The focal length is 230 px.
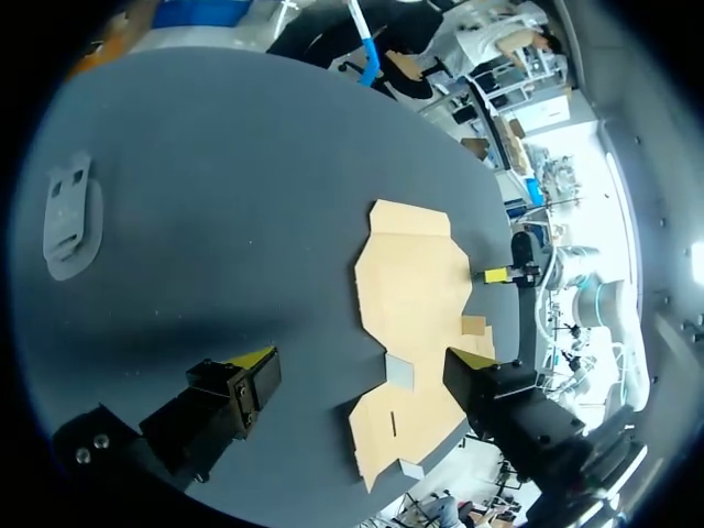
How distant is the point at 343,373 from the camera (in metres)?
0.221

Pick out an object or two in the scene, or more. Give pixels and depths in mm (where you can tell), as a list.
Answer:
- flat box (413, 286): 302 mm
- metal phone stand (69, 216)

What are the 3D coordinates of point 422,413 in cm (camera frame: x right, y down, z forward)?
(9.1, 21.2, 29.4)

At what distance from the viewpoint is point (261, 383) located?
8.3 centimetres

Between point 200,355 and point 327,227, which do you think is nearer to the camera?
point 200,355

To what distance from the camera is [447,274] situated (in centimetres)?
36.1

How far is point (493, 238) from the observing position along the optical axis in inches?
21.47

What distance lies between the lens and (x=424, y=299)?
0.314 m

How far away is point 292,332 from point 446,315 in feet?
0.820

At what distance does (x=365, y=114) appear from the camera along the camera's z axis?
28.8 centimetres

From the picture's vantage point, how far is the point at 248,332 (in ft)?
0.553

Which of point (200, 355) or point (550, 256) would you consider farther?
point (550, 256)

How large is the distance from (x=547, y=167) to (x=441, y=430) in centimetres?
500.4

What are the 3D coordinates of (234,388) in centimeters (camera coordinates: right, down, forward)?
(-4.4, 4.0, 6.4)

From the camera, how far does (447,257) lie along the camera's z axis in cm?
36.7

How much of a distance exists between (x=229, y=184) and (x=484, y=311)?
1.671ft

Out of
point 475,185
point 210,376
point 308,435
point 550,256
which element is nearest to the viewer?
point 210,376

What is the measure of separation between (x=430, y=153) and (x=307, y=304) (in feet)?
1.192
